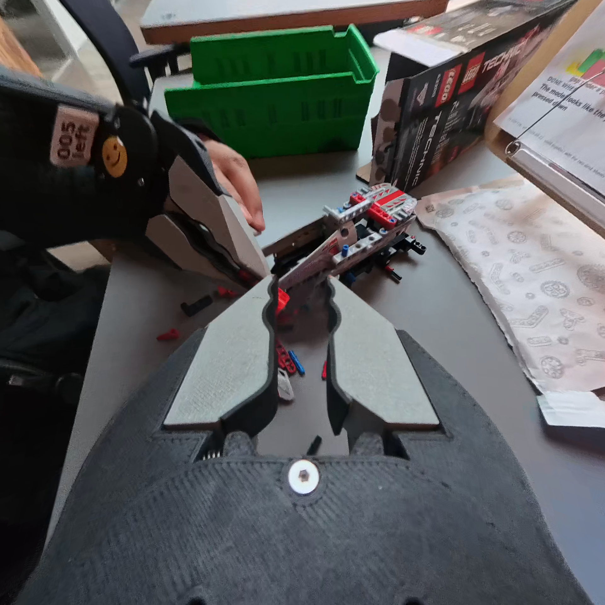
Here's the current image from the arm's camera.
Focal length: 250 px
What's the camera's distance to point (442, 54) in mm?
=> The depth is 243 mm.
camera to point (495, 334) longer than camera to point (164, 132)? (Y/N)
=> Y.
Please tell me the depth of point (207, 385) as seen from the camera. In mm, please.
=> Roughly 73 mm from the viewpoint.
